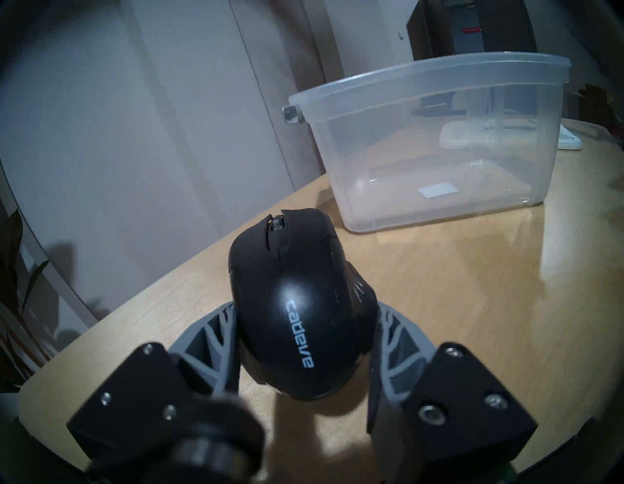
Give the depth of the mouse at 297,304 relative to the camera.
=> 9.1 centimeters.
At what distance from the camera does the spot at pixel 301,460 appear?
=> 11.4 centimeters.
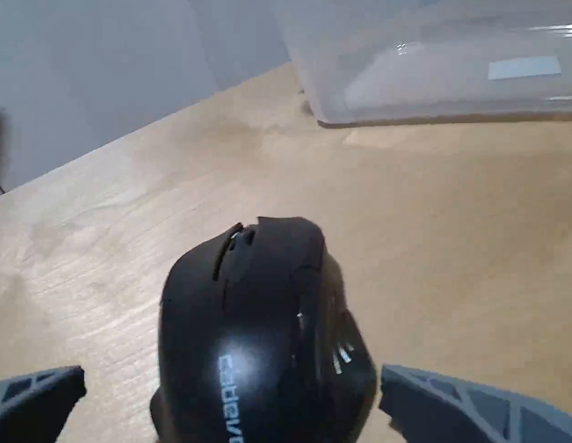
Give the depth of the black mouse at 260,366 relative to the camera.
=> 11.1 centimeters.
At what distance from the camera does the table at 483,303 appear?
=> 15.2 centimeters.
